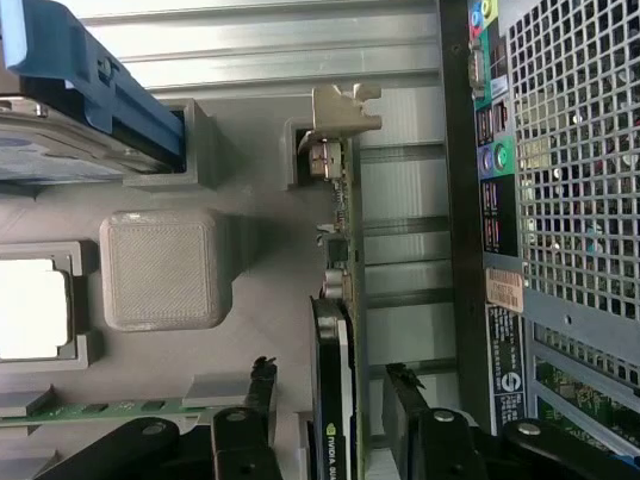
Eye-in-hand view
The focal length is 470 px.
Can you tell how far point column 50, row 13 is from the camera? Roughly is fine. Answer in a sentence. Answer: The range from the camera to point column 50, row 13 is 92 mm.
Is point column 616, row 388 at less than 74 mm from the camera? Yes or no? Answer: no
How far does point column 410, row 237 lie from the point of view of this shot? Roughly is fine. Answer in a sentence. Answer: From the viewpoint of this photo, point column 410, row 237 is 259 mm away.
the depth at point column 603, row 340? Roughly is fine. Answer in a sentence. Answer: From the lens, point column 603, row 340 is about 152 mm away.
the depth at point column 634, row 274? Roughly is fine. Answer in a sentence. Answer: Point column 634, row 274 sits 136 mm from the camera.
